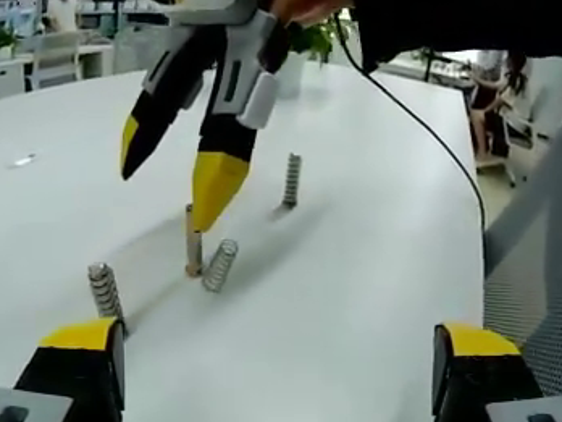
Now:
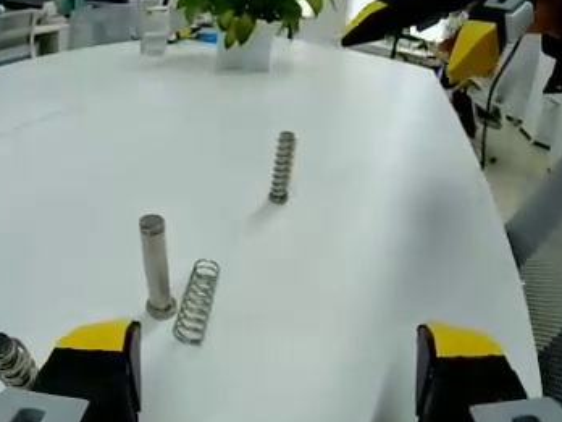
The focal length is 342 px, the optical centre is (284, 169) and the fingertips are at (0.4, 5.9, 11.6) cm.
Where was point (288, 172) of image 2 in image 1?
[296, 183]
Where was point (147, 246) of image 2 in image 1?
[187, 221]
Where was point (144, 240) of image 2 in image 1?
[188, 219]
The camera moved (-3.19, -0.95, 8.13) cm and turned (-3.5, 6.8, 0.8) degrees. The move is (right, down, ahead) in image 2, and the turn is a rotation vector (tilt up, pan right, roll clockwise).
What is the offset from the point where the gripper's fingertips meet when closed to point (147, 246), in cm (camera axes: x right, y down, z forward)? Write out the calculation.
Same point in image 1: (187, 221)
Lens distortion: noticeable, but triangulation still works here
With the camera's turn undone = (187, 221) rotated by (3.5, -6.8, -0.8) degrees = (143, 203)
Disparity in y = 203 - 246 = -43 px
Pixels from centre = 203 - 169 = 34 px
Depth = (focal length · move down - pixels from centre · move ahead) / disparity = (342 · (-0.95) - 34 · 8.13) / (-43) = (-324.9 - 276.42) / (-43) = -601.32 / (-43) = 14.0 cm
Right of the camera ≈ -6.0 cm
Down from the camera ≈ 3.4 cm
From the fingertips = (right, down, depth) - fingertips = (-6.0, 3.4, 14.0) - (0.4, 5.9, 11.6) = (-6.4, -2.5, 2.4) cm
Between the fingers? no
